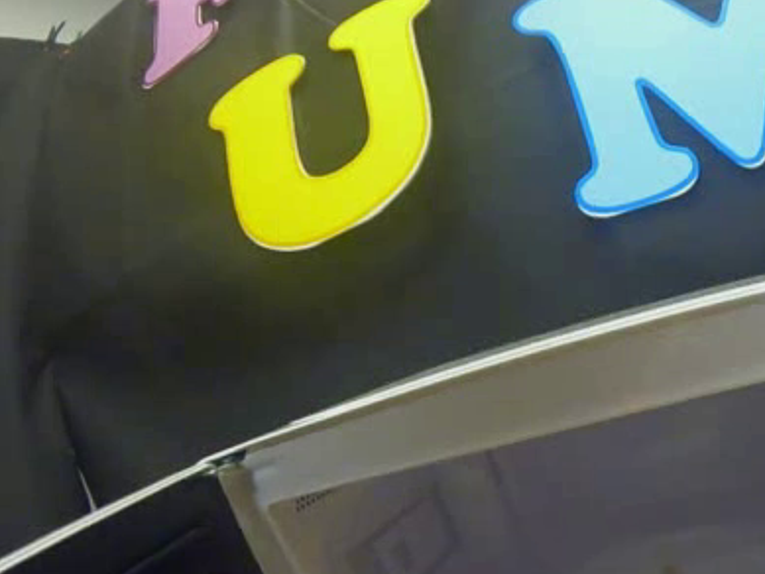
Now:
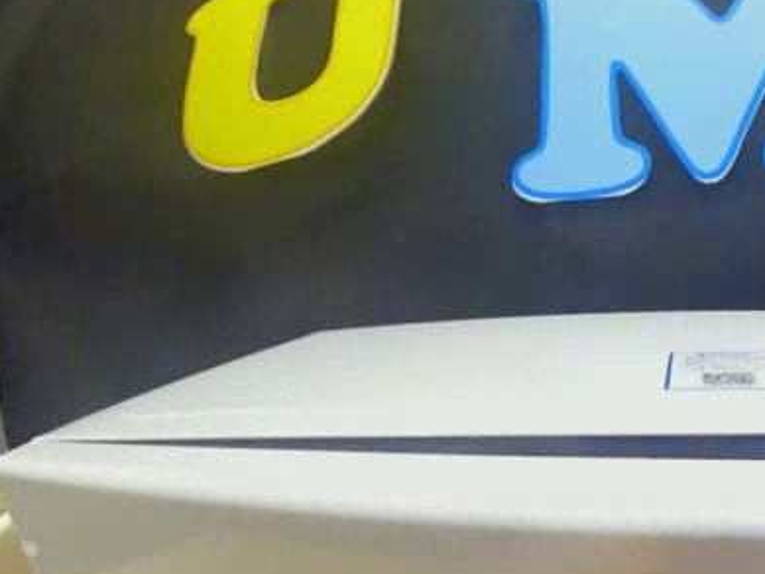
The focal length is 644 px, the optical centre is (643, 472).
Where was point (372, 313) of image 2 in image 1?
[476, 349]
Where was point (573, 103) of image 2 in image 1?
[611, 123]
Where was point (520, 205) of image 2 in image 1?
[589, 223]
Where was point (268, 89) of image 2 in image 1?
[316, 165]
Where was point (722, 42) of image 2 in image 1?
[725, 42]
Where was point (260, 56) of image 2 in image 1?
[297, 136]
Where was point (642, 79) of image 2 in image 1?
[666, 90]
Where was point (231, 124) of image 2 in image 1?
[288, 205]
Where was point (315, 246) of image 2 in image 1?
[404, 299]
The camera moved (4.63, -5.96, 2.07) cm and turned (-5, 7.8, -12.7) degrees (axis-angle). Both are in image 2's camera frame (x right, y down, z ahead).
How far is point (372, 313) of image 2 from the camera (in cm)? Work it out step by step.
Match in image 1: (476, 349)
Lens distortion: too large to triangulate
Estimated depth ≈ 52.8 cm
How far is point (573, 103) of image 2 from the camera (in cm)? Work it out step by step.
Match in image 1: (611, 123)
Lens distortion: too large to triangulate
Estimated depth ≈ 43.4 cm
